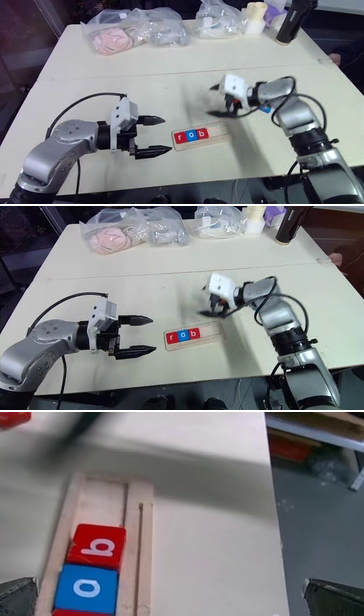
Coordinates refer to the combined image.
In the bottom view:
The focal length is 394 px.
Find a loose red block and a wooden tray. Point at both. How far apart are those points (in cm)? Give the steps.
Loose red block: at (6, 412), depth: about 31.7 cm
Wooden tray: at (117, 503), depth: about 27.4 cm
Offset across the image: about 12.3 cm
Depth offset = 31.7 - 27.4 = 4.3 cm
Straight-line distance = sqrt(offset across the image^2 + depth offset^2) = sqrt(12.3^2 + 4.3^2) = 13.0 cm
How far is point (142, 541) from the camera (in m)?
0.250
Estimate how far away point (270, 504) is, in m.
0.311
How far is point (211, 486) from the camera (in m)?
0.313
